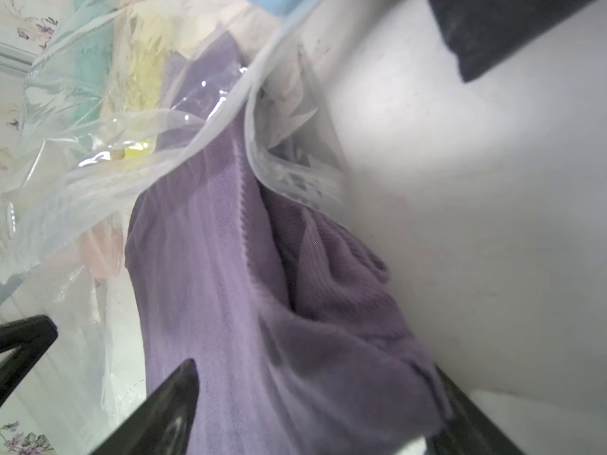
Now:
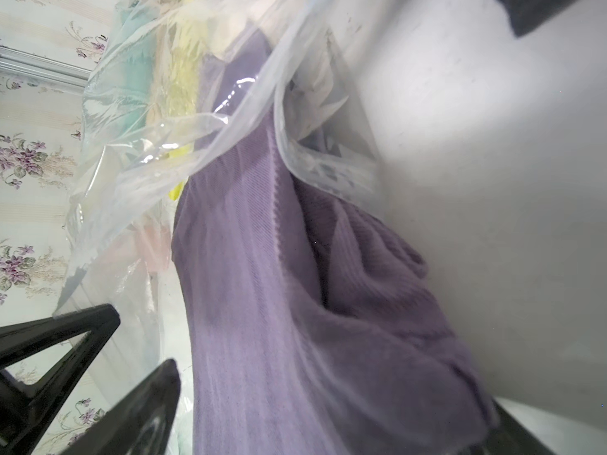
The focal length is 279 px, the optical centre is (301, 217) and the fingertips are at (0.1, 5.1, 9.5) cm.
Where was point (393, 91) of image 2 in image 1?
[357, 114]
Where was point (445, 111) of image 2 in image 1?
[405, 137]
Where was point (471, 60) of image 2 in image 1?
[427, 95]
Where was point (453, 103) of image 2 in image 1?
[411, 130]
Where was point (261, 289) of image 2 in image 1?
[226, 296]
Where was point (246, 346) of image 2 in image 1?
[208, 356]
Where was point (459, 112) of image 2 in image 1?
[416, 139]
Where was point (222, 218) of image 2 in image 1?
[184, 223]
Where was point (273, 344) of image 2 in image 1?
[238, 352]
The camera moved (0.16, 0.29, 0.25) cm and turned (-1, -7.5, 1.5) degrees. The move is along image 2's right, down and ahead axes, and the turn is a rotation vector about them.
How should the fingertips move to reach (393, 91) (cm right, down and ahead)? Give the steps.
Same point in image 1: (357, 114)
Lens distortion: small, but non-square pixels can throw off triangulation
Depth ≈ 10.3 cm
Right of the camera ≈ 3.4 cm
Down from the camera ≈ -4.3 cm
Offset = (right, down, depth) − fingertips = (3.4, -4.3, 10.3) − (0.1, 5.1, 9.5) = (3.3, -9.4, 0.8) cm
Is that point where the fingertips would close? no
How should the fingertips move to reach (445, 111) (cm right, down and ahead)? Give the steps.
Same point in image 1: (405, 137)
Lens distortion: small, but non-square pixels can throw off triangulation
Depth ≈ 8.8 cm
Right of the camera ≈ 4.6 cm
Down from the camera ≈ -3.1 cm
Offset = (right, down, depth) − fingertips = (4.6, -3.1, 8.8) − (0.1, 5.1, 9.5) = (4.5, -8.2, -0.7) cm
Is that point where the fingertips would close? no
